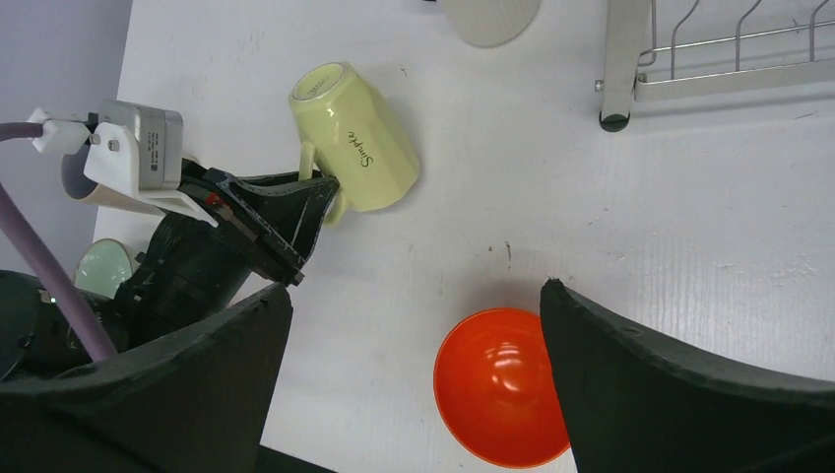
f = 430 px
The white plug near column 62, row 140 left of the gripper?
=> Yep.
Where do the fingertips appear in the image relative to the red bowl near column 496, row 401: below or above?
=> Above.
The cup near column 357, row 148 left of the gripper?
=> Yep.
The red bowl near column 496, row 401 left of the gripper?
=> Nope.
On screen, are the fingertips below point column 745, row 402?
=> Nope.
